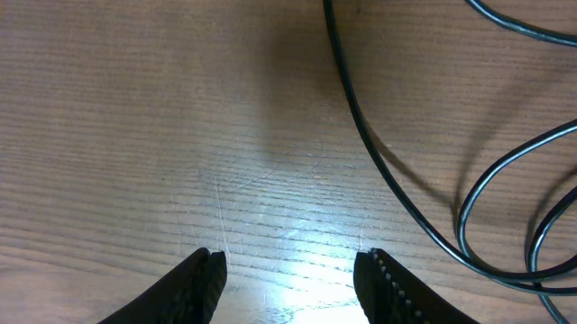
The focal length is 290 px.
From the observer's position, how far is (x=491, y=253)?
0.18 metres

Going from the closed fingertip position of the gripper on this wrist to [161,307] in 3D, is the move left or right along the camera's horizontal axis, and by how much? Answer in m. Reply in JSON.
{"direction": "left", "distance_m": 0.026}

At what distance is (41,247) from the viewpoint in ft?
0.63

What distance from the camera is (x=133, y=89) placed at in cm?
17.1

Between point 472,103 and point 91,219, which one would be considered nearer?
point 472,103

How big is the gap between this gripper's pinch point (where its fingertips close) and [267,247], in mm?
93

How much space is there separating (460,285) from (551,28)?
15.5 cm

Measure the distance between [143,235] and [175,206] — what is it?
0.03 meters

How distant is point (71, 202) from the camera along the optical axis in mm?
186

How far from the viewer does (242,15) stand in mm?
161

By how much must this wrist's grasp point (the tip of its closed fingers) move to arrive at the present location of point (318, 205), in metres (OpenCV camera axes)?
(0.018, -0.007, 0.083)

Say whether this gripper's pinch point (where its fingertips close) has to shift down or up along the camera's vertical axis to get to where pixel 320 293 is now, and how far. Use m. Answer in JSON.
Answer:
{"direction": "down", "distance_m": 0.051}

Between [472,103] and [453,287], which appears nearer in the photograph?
[472,103]

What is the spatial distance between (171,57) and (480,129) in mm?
181

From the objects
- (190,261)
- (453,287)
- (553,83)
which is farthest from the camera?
(453,287)

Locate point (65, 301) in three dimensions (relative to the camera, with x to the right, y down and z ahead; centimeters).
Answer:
(-15.5, 9.6, 20.0)

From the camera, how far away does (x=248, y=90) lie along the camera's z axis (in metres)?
0.17

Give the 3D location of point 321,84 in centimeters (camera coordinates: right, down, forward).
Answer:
(1.7, -4.4, 16.5)

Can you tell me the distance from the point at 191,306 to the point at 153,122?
0.13 meters

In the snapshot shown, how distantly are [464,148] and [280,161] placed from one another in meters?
0.11

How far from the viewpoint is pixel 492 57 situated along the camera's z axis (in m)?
0.16

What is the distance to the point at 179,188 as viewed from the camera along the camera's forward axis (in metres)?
0.18

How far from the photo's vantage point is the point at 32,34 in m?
0.17

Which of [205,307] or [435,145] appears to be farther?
[435,145]

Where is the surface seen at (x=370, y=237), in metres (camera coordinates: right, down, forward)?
(0.049, 0.046, 0.180)

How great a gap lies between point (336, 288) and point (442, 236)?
0.238ft

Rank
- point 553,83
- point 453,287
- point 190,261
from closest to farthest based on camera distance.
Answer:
point 190,261 < point 553,83 < point 453,287
